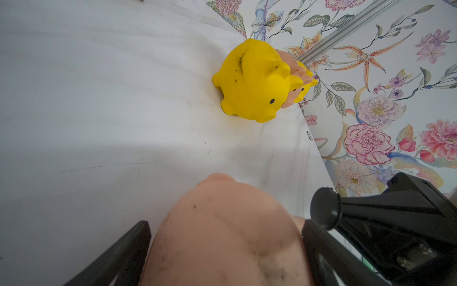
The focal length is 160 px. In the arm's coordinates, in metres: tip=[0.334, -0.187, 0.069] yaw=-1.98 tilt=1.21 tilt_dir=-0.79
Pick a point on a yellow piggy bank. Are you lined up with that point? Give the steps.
Yellow piggy bank: at (256, 82)
Going straight down, the gripper lands at: (173, 236)
Offset right in the image: about 0.049 m
Offset up in the image: about 0.161 m
Image right, in the arm's axes = (cos(yaw), sin(yaw)) = (cos(-1.98), sin(-1.98)) = (-0.398, -0.917)
Image up, in the arm's axes = (-sin(yaw), cos(yaw)) = (0.917, -0.398)
Move = offset right * image right + offset up * image up = 0.049 * (-0.398, -0.917) + 0.161 * (0.917, -0.398) = (0.128, -0.109) m
Goal = tip + move = (0.334, -0.187) + (0.128, -0.109) = (0.462, -0.296) m
Distance to move = sqrt(0.128^2 + (-0.109)^2) = 0.168 m
Lined up (within 0.02 m)? 0.168 >= 0.02, so no
